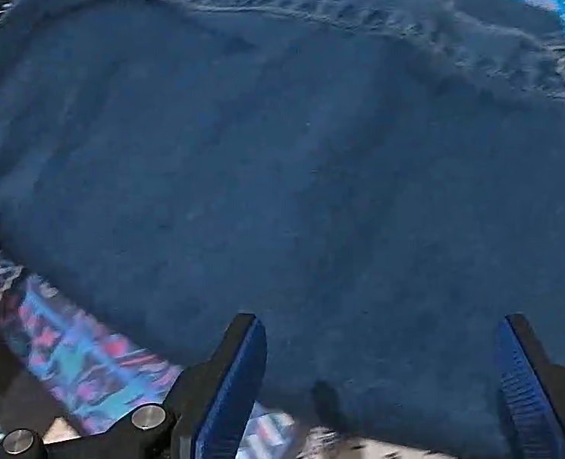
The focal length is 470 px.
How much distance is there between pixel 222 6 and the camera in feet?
0.842

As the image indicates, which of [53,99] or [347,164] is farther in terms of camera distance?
[53,99]

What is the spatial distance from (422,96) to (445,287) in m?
0.096

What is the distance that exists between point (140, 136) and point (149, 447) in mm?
193

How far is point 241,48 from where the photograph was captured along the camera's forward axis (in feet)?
0.797

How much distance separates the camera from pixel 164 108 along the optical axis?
0.241 m

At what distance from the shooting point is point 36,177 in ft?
0.804

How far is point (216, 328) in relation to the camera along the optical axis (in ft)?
0.650

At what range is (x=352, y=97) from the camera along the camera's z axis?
219 millimetres

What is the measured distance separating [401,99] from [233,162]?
87 millimetres

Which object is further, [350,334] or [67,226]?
[67,226]

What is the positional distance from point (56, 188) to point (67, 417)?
0.396ft

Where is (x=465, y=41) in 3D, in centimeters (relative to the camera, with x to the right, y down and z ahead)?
(9.6, -10.3, 22.5)

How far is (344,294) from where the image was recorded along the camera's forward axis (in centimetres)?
18.7

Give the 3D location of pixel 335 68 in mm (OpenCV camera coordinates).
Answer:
(25, -81, 227)

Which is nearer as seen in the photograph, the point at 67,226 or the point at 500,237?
the point at 500,237

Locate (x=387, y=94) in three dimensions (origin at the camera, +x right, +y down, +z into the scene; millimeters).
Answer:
(50, -66, 216)

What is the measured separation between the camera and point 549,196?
0.592 feet

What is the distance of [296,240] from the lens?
7.99 inches

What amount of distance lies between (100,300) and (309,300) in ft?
0.358

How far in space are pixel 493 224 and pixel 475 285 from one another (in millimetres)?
29
